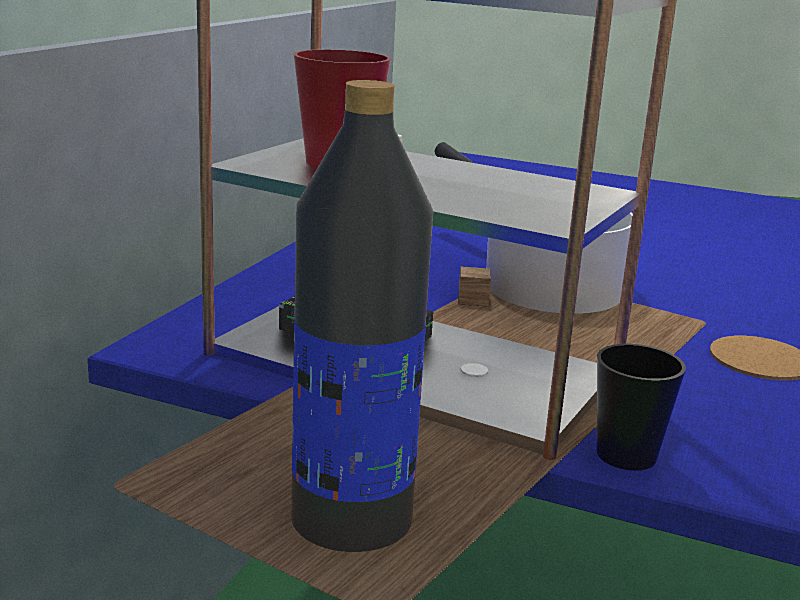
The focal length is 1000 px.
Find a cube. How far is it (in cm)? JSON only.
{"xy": [474, 286], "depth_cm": 112.3}
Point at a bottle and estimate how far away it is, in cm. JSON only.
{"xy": [359, 332], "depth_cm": 62.4}
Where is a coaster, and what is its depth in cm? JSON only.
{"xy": [758, 357], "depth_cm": 102.7}
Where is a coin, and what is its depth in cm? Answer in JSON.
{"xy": [474, 369], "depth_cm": 93.7}
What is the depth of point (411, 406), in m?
0.666
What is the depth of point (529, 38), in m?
4.116
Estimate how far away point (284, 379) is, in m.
0.929
